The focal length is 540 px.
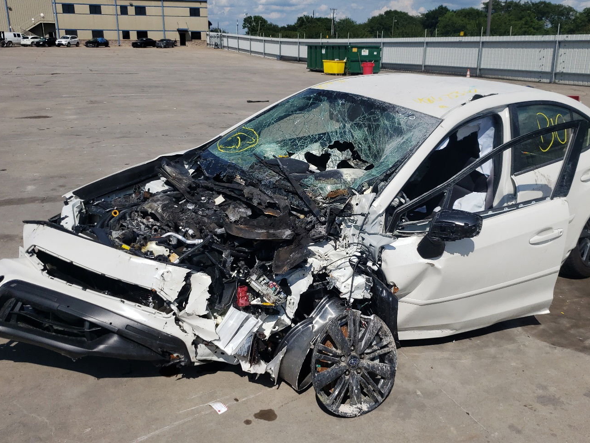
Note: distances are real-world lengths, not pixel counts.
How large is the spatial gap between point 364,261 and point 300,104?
6.74 ft

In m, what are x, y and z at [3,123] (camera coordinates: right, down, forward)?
(-6.59, -2.22, 12.47)

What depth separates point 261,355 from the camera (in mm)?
3097

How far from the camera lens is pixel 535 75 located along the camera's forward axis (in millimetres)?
25645

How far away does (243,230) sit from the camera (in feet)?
10.1

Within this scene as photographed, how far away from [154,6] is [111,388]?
262 feet

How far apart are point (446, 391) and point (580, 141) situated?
2.02 metres

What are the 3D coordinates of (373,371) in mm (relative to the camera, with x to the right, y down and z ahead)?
(450, 857, 3098)

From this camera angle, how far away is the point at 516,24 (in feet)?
201

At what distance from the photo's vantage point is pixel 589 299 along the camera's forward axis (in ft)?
15.0

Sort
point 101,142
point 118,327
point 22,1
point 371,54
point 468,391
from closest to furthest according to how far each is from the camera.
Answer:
point 118,327 < point 468,391 < point 101,142 < point 371,54 < point 22,1

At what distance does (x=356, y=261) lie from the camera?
3012 mm

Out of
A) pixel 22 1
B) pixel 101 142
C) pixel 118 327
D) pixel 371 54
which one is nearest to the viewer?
pixel 118 327

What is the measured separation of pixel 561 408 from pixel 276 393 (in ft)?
5.55

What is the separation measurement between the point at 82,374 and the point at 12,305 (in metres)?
0.70

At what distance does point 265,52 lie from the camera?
149 ft

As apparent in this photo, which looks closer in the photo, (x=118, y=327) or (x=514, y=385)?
(x=118, y=327)

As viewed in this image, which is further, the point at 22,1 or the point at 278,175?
the point at 22,1

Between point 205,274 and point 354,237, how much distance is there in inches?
33.7

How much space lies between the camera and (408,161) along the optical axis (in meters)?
3.37

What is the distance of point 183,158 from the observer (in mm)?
4548

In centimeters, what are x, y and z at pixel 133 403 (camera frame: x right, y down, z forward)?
(-93, 105, 317)
